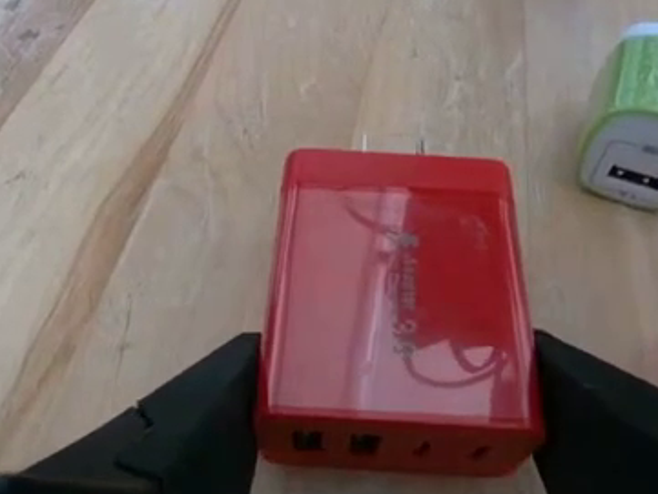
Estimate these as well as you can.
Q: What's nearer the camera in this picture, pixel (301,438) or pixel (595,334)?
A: Pixel (301,438)
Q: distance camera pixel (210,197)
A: 14.1 cm
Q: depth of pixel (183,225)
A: 13.6 cm
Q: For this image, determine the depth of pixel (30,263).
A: 12.9 cm
